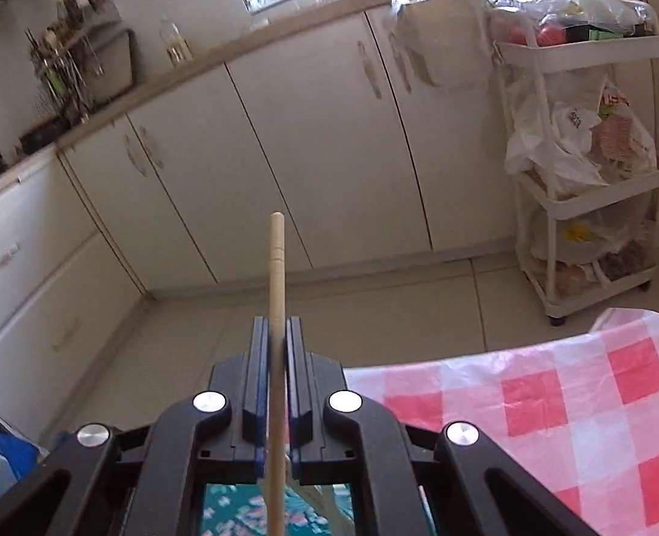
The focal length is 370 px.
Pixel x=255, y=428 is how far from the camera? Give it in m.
roughly 0.075 meters
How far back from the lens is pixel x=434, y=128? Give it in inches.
roughly 32.6 inches
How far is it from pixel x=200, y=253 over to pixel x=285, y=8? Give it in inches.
roughly 38.2 inches
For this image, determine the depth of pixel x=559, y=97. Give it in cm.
roughly 53.5 centimeters
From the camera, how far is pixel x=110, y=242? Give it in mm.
roughly 1250 millimeters
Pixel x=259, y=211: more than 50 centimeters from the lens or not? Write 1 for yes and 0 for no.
1
